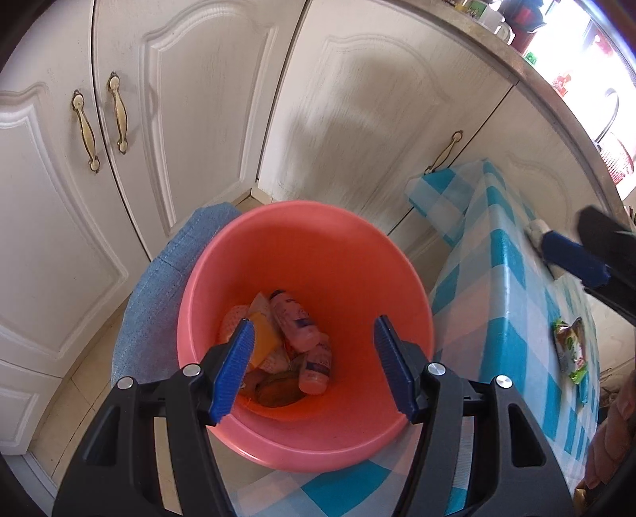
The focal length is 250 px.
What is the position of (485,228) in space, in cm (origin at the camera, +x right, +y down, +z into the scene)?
(18.7, -3.4, 21.6)

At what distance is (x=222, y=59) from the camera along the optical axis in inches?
11.17

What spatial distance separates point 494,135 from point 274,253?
0.442 m

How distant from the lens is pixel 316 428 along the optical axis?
7.54 inches

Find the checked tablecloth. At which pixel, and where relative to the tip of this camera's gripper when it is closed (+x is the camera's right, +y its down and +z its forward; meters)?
[496, 278], offset (0.147, -0.020, 0.025)

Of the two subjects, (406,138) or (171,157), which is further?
(406,138)

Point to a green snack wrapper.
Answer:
(571, 346)

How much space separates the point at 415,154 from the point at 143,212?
0.555m

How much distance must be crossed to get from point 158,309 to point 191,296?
57 millimetres

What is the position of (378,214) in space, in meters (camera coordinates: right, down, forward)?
(0.162, -0.114, 0.594)

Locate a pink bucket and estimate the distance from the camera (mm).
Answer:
[310, 254], 270 mm

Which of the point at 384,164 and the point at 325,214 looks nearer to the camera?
the point at 325,214

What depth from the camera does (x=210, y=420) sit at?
0.190 ft

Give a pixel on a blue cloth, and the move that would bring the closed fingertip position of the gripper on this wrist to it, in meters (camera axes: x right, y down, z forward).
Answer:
(158, 286), offset (-0.128, -0.013, 0.040)

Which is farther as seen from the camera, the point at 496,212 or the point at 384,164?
the point at 384,164

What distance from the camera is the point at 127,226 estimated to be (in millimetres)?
357

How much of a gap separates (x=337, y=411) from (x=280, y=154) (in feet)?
1.993

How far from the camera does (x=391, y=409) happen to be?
17.4cm

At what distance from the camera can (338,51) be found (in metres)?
0.351

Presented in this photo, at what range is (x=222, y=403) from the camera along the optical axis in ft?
0.222

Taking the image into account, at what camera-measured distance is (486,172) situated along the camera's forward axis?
0.297m
